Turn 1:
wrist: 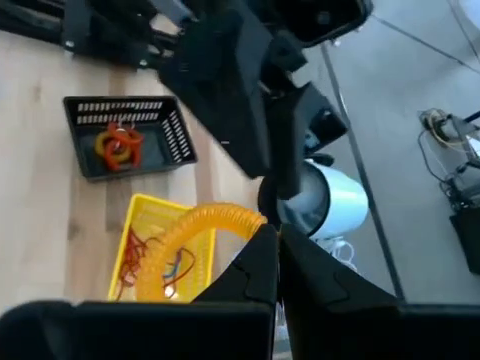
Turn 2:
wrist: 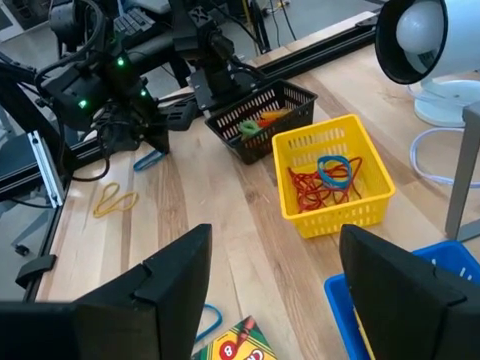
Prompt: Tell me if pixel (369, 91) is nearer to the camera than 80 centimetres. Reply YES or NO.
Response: YES

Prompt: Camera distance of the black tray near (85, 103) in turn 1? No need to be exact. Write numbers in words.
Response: forty-three centimetres

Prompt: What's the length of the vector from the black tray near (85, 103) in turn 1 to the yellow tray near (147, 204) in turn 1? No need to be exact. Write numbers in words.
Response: sixteen centimetres

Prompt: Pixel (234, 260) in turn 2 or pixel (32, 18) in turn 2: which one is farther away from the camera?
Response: pixel (32, 18) in turn 2

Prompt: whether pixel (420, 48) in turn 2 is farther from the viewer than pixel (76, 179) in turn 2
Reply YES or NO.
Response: NO

